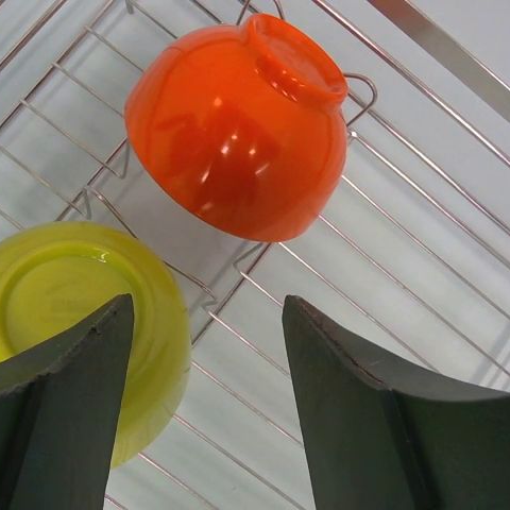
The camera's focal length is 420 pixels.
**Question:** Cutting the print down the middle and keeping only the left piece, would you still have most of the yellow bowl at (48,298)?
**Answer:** yes

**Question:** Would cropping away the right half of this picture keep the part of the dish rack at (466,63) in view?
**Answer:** no

